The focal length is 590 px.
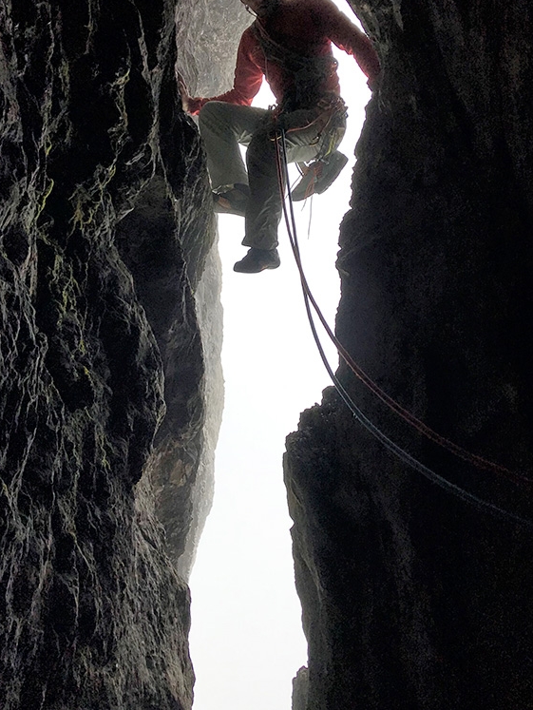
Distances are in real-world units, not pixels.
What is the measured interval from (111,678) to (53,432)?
1.50 metres

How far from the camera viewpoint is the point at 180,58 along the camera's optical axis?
883 cm

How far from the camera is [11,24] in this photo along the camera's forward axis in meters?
2.51

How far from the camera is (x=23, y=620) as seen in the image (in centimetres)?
286

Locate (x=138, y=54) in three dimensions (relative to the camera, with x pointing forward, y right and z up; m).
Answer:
(3.56, -0.79, 1.84)

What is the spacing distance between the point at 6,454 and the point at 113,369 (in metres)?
1.33

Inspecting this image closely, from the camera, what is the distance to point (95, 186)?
355 centimetres

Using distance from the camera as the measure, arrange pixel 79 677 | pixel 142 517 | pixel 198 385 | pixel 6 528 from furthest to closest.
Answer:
pixel 198 385, pixel 142 517, pixel 79 677, pixel 6 528

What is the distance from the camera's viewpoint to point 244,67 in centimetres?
592

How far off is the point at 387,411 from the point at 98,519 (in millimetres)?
2120

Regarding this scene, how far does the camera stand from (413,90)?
4.44 meters

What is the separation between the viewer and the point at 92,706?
335cm

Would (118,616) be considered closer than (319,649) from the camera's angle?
Yes

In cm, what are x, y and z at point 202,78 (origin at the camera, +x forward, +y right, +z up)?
(1182, -130, 564)

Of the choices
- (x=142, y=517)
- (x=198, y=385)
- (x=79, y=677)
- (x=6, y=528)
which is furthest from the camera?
(x=198, y=385)

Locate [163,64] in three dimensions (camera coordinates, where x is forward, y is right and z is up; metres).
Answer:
(4.09, -0.72, 2.05)

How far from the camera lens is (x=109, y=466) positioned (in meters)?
3.84

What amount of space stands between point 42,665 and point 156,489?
2.86 metres

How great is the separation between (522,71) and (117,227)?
3.08 m

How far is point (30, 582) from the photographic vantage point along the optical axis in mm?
2903

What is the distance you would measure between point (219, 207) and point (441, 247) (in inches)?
97.8

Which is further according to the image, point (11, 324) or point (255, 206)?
point (255, 206)

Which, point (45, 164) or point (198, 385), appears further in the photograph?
point (198, 385)
